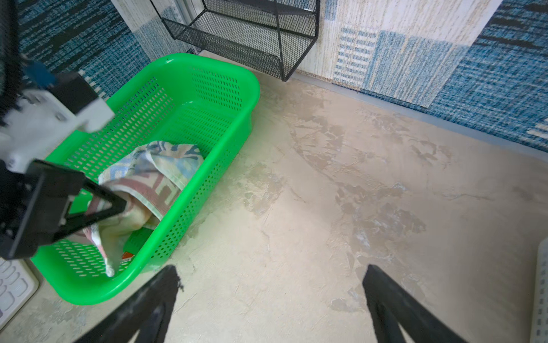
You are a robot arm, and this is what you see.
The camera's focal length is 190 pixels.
How far does the hand need to go straight ahead to be even with the green basket seen at (207, 68)?
Answer: The green basket seen at (207, 68) lies ahead of the gripper tips, along the gripper axis, by 0.359 meters.
lateral delta fingertips to the green basket seen at (207, 68)
Answer: The lateral shift required before the jaws line up with the green basket seen at (207, 68) is 0.118 meters to the left.
In the eye-in-hand camera, how far vertically is the green basket seen at (207, 68) from the gripper's approach line?
Answer: In the wrist view, the vertical jog that puts the tool tip in line with the green basket seen at (207, 68) is 0.082 meters up.
